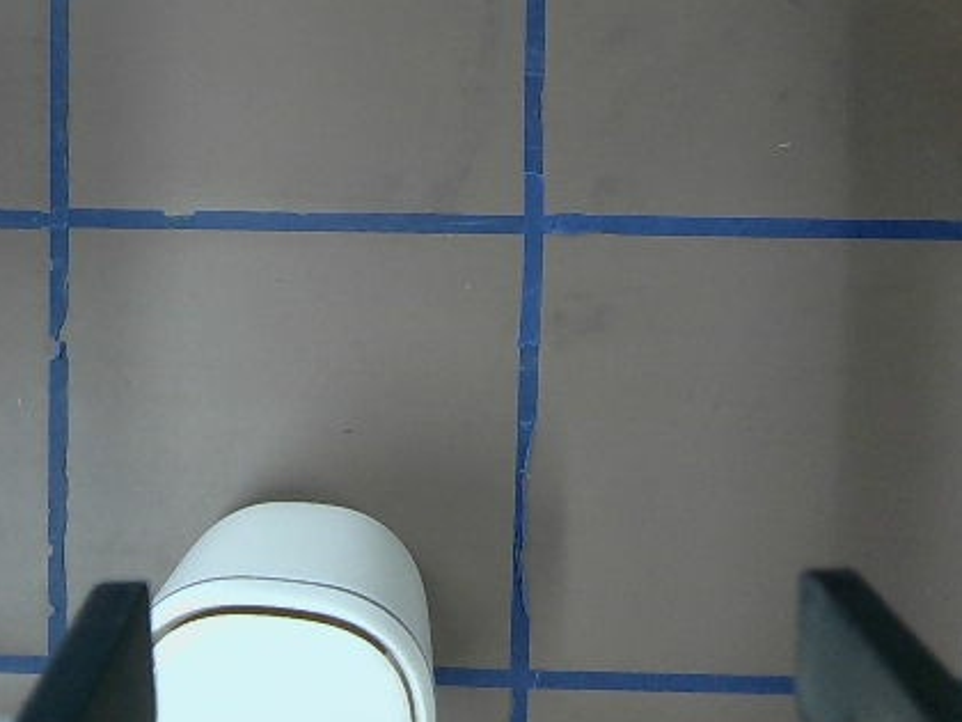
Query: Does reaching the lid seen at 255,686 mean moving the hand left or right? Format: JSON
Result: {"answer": "left"}
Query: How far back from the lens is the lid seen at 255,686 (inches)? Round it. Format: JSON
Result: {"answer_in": 16}
